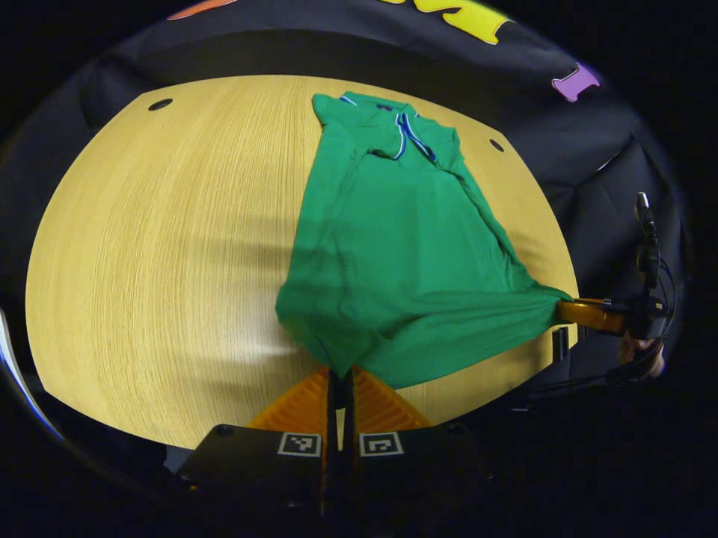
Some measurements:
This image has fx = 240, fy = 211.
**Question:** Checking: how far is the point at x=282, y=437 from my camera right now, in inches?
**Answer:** 2.5 in

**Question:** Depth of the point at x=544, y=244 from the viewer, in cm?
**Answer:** 50.9 cm

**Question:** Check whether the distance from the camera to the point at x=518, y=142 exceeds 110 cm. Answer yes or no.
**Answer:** No

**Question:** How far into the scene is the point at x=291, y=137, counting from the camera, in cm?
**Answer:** 35.1 cm

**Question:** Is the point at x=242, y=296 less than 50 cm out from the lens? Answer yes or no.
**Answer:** Yes

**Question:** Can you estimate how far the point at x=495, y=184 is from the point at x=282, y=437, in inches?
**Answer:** 26.4 in

